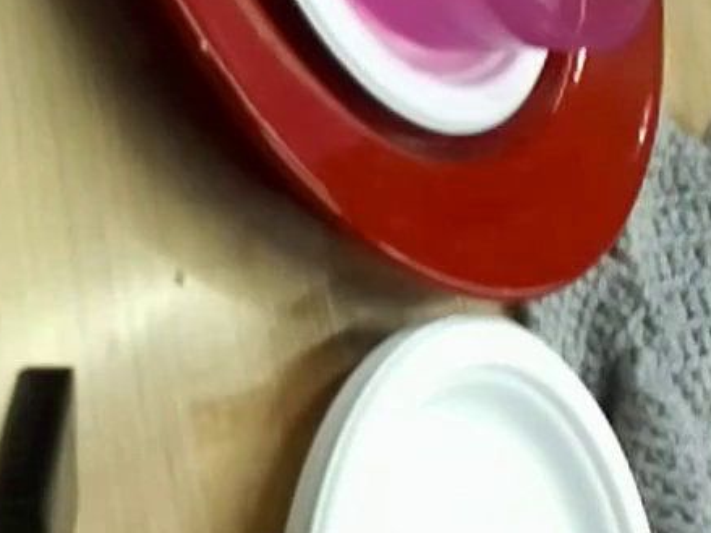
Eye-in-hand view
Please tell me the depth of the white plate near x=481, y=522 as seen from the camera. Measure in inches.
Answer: about 11.7 in
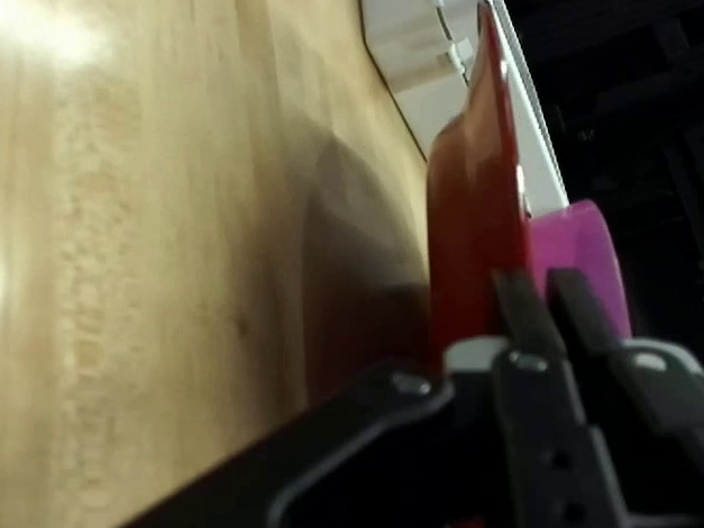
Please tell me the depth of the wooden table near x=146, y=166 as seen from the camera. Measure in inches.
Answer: about 6.5 in
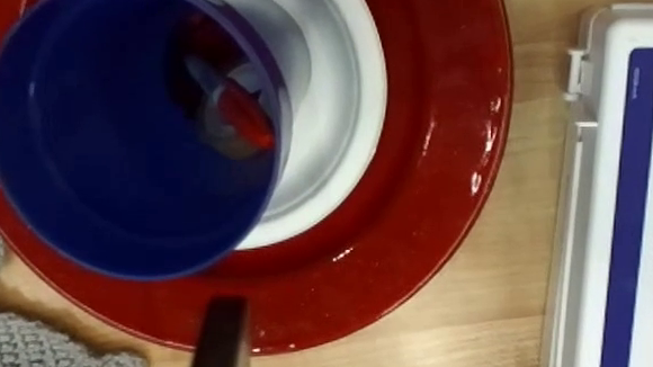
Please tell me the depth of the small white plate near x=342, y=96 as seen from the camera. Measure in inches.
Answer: about 14.5 in
